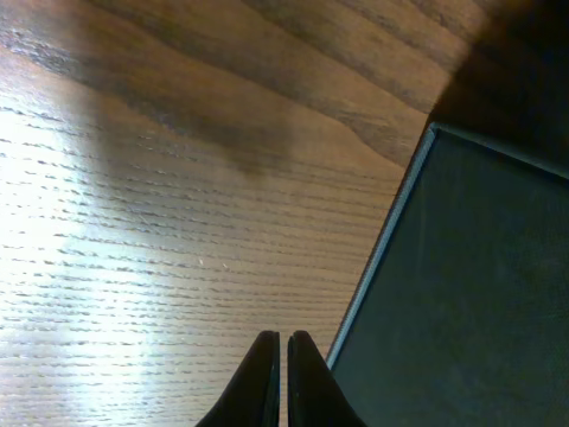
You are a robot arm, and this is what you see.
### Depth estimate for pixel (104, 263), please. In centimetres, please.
11.5 cm.

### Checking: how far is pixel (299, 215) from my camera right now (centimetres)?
13.2 cm.

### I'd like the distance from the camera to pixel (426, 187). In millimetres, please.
132 mm.

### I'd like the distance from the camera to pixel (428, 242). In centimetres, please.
12.9 cm.

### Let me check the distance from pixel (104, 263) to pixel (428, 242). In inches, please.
4.1 in.

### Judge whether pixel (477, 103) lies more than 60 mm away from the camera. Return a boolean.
True

